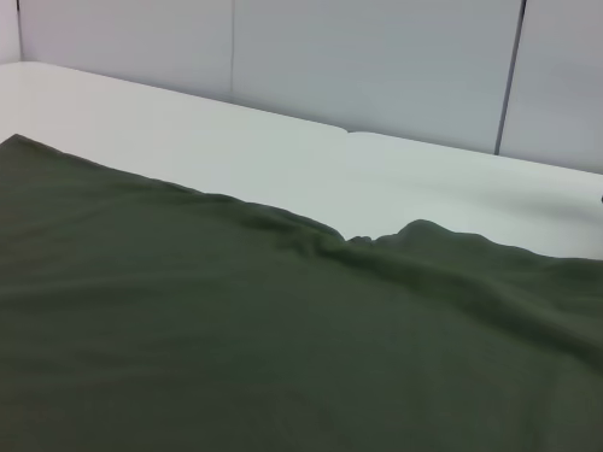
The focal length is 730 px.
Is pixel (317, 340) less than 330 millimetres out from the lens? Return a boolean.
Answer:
False
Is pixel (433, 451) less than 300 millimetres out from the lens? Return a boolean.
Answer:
False
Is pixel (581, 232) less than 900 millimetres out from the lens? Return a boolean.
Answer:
True
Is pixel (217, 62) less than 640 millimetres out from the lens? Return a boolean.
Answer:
False
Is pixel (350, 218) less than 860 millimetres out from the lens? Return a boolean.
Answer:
True
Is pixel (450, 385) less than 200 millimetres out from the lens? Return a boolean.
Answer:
False
